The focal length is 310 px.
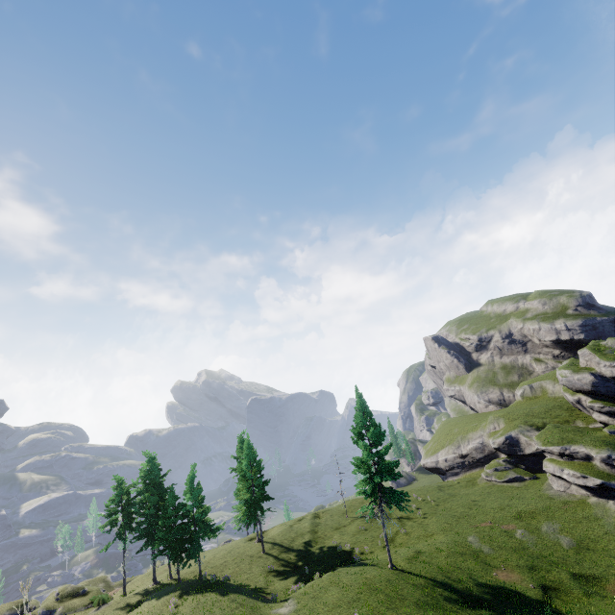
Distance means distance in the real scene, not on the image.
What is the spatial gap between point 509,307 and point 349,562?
218 ft

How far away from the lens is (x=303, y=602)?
23406 millimetres

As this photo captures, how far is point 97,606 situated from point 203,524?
43.0 feet

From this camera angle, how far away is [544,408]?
153 ft

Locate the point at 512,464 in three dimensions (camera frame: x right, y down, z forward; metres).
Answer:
(29.46, 22.56, 44.16)

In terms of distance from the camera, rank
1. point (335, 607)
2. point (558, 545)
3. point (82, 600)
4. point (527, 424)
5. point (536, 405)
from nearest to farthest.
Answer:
point (335, 607) → point (558, 545) → point (82, 600) → point (527, 424) → point (536, 405)

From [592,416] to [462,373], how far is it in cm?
3423

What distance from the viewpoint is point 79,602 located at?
3231 cm

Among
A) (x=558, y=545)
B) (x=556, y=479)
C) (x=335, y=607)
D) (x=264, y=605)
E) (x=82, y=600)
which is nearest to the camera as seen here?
(x=335, y=607)

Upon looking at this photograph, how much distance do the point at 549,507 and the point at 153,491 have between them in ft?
146

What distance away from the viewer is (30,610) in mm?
35562

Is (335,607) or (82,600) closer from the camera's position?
(335,607)

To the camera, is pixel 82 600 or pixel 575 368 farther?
pixel 575 368

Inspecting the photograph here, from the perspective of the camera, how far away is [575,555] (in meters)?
26.5

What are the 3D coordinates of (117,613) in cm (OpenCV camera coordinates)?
(-1825, 2942, 2956)

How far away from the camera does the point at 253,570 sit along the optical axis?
33594 millimetres

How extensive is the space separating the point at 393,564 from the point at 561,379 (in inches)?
1278

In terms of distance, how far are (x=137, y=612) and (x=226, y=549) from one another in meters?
17.7

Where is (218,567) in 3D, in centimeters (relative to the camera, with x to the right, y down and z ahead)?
(-1029, 3009, 3559)

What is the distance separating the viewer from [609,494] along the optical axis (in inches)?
1251

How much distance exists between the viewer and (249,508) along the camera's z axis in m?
35.8

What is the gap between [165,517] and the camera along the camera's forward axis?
35.4 metres
